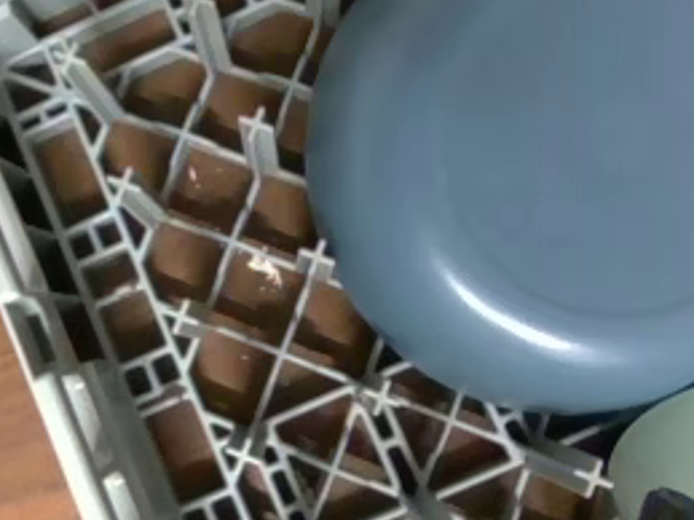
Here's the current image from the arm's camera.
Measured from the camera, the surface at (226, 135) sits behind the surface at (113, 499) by 9.4 centimetres.
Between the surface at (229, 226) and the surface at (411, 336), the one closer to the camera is the surface at (411, 336).
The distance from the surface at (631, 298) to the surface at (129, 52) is 24.0 centimetres.
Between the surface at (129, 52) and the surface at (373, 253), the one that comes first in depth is the surface at (373, 253).
